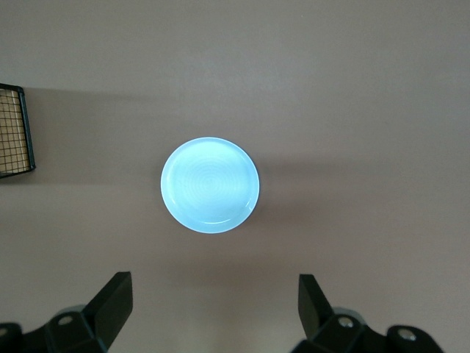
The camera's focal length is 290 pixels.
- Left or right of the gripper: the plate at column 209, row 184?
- left
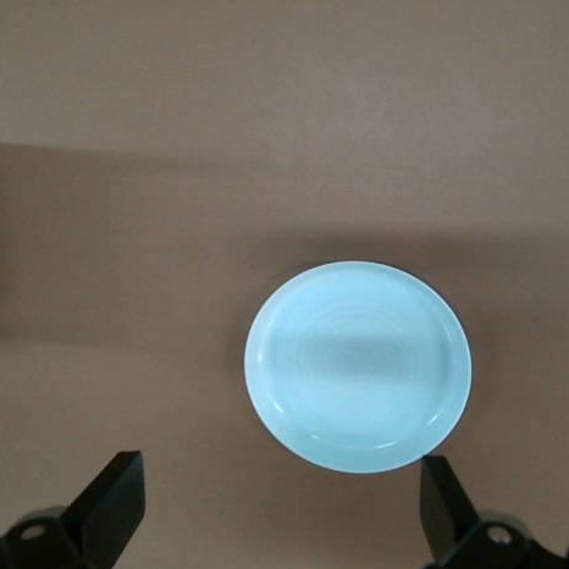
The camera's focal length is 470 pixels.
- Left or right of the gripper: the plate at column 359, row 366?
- right
